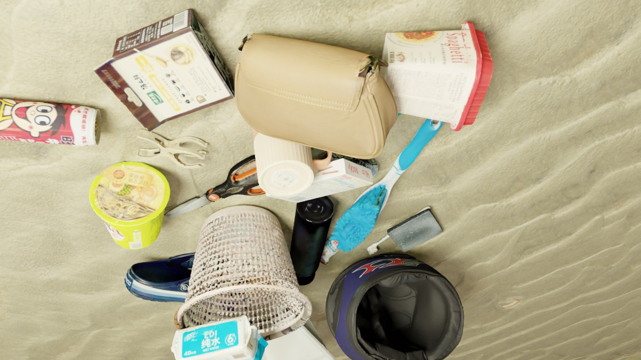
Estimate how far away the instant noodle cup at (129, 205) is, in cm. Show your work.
Opposite edges: (129, 161), (130, 249)
Physical size across the line of sight ≈ 14.0 cm
Apparent size = √((130 - 129)² + (249 - 161)²) = 88 px
Focal length ≈ 460 px
Depth = focal length · physical size / apparent size = 460 · 14.0 / 88 = 73.2 cm
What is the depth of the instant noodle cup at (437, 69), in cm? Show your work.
Opposite edges: (381, 72), (492, 72)
Physical size across the line of sight ≈ 14.4 cm
Apparent size = 492 - 381 = 111 px
Depth = focal length · physical size / apparent size = 460 · 14.4 / 111 = 59.7 cm
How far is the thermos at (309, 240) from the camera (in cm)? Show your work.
Opposite edges: (317, 198), (304, 285)
Physical size across the line of sight ≈ 17.3 cm
Apparent size = √((317 - 304)² + (285 - 198)²) = 88 px
Depth = focal length · physical size / apparent size = 460 · 17.3 / 88 = 90.4 cm
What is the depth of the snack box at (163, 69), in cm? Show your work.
Opposite edges: (112, 92), (217, 49)
Physical size across the line of sight ≈ 14.0 cm
Apparent size = √((217 - 112)² + (92 - 49)²) = 113 px
Depth = focal length · physical size / apparent size = 460 · 14.0 / 113 = 57.0 cm
